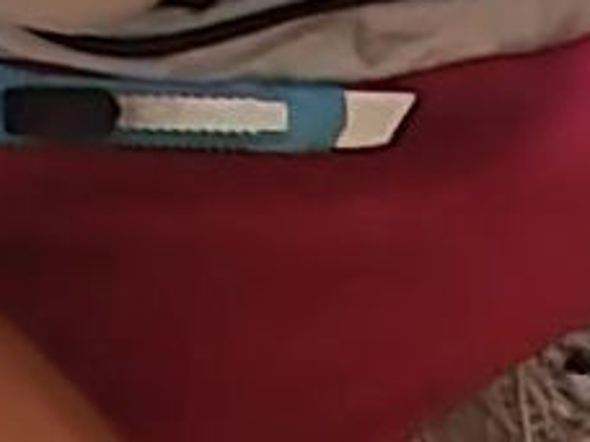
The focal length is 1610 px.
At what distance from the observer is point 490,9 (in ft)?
1.658

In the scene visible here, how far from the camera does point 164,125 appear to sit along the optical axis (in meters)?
0.511

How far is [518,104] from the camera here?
1.622 feet

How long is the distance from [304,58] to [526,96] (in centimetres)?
7.0

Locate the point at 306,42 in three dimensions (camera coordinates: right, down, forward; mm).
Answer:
(4, -56, 506)

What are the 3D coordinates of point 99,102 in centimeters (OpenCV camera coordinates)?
(-6.2, -3.8, 51.1)

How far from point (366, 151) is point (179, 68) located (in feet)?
0.212

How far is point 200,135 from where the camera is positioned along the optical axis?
509 millimetres

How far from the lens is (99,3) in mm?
448

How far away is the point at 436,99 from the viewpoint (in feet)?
1.636

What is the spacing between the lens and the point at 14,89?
510mm

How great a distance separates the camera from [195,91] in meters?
0.508

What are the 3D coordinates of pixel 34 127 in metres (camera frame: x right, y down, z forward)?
(-0.083, -0.030, 0.509)

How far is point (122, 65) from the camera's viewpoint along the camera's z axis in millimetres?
512
